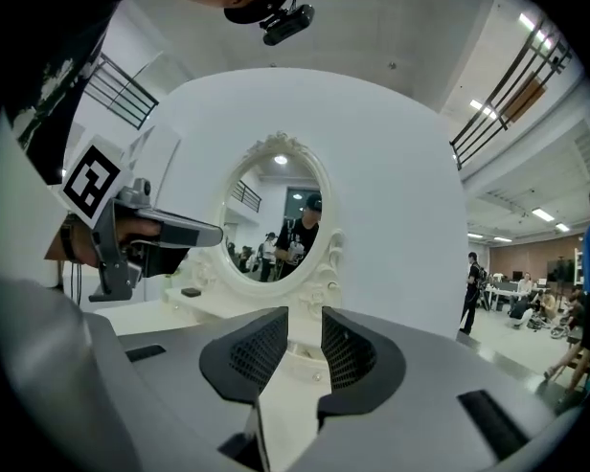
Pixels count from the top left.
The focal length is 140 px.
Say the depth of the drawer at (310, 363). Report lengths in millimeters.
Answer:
approx. 269 mm
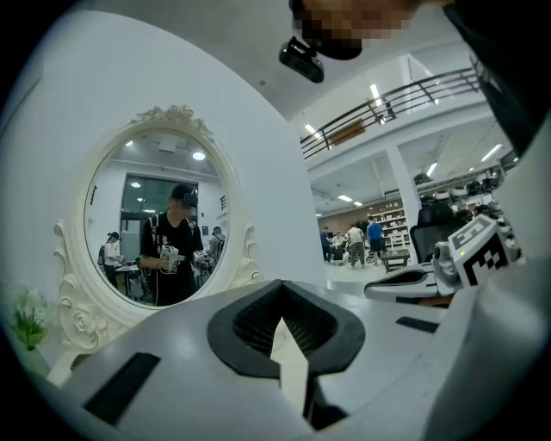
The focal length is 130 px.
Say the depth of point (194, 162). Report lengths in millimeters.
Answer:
approx. 384 mm
